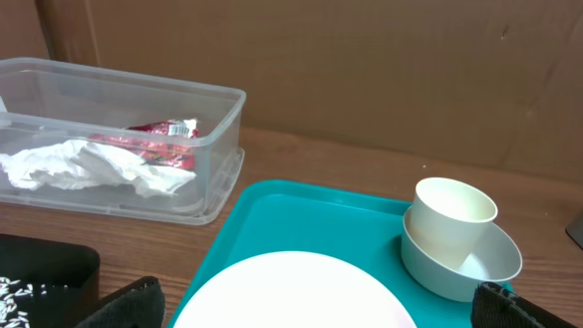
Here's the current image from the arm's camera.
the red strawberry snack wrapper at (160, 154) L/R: left
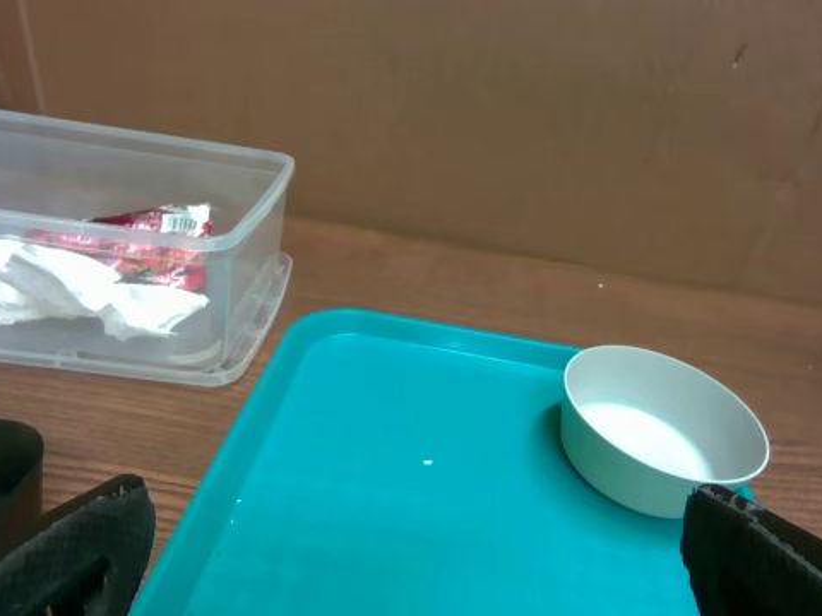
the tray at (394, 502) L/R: left
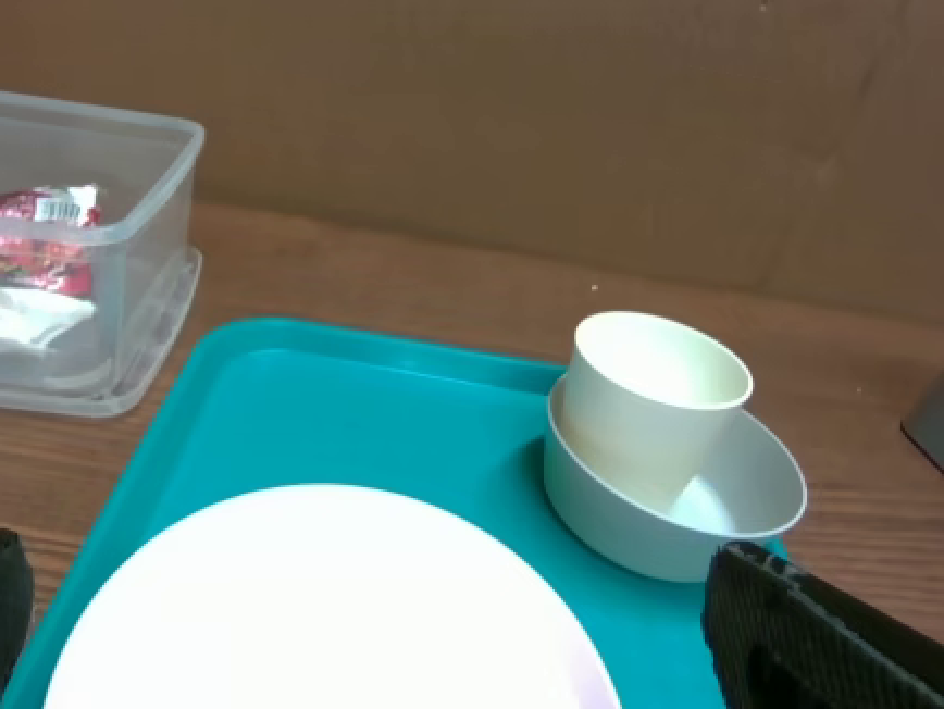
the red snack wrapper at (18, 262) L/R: left
